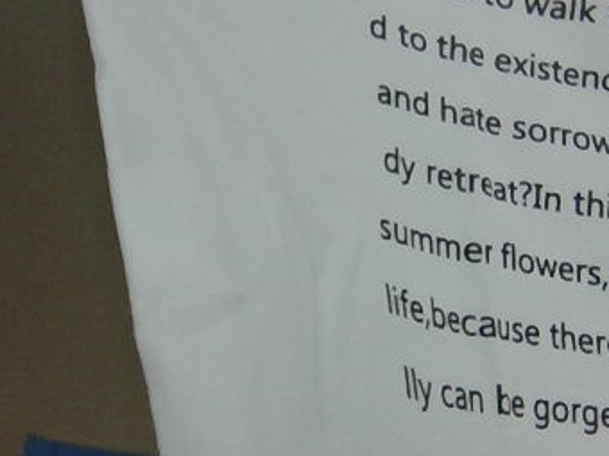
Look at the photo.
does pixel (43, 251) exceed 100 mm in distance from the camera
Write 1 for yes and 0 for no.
1
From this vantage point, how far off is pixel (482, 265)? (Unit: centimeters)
approx. 27.1 cm
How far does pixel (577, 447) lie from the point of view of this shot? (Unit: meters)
approx. 0.272 m
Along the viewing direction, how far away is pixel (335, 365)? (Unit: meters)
approx. 0.245 m
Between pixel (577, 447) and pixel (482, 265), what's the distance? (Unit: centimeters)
approx. 6.4 cm
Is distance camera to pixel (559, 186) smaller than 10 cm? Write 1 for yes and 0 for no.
0
